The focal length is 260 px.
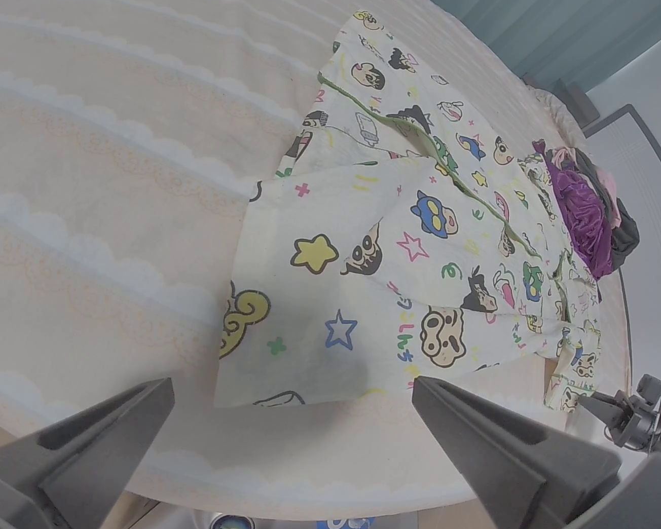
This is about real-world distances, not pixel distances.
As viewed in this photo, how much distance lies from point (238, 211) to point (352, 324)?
3.51 inches

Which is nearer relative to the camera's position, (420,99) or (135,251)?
(135,251)

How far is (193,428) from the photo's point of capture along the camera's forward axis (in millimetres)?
99

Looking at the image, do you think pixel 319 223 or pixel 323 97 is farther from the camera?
pixel 323 97

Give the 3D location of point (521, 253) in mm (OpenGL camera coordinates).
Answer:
(232, 12, -285)

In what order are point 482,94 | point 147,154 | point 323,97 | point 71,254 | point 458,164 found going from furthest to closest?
point 482,94 > point 458,164 > point 323,97 > point 147,154 > point 71,254

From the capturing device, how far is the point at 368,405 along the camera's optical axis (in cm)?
14.2

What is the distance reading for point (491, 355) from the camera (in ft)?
0.615

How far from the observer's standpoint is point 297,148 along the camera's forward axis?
0.169 meters

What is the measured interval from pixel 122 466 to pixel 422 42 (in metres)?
0.643

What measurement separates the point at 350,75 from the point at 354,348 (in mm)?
247

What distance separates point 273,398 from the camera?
0.389 ft

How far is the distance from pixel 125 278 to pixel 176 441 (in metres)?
0.081

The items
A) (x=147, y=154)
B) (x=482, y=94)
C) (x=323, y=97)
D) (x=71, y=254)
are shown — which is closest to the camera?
(x=71, y=254)

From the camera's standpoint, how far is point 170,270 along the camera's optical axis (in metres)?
0.113

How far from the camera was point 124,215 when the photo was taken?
107 mm

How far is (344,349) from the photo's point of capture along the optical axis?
5.44 inches

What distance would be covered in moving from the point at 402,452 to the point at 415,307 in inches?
3.70

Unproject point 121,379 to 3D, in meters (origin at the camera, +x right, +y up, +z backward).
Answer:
(-0.091, -0.053, -0.089)

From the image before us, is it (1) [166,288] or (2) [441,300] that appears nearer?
(1) [166,288]

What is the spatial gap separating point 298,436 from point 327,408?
0.021m

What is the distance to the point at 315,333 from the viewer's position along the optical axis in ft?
0.431

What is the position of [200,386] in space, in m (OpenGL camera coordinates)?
(-0.058, -0.057, -0.106)
